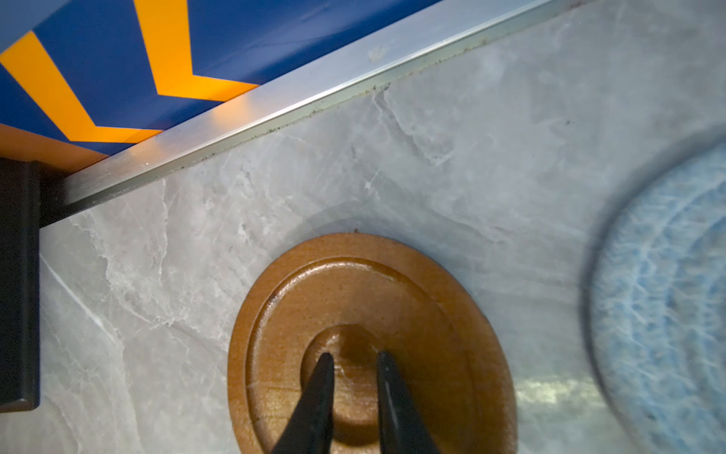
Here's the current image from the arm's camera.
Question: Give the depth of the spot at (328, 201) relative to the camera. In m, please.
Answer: Around 0.115m

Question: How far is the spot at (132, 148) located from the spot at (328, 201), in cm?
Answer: Around 16.8cm

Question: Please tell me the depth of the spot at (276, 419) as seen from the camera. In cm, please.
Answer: Around 10.4cm

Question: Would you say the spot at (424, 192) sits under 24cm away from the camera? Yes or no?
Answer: Yes

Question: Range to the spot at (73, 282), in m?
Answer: Around 0.164m

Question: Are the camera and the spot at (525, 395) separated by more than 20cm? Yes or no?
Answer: No

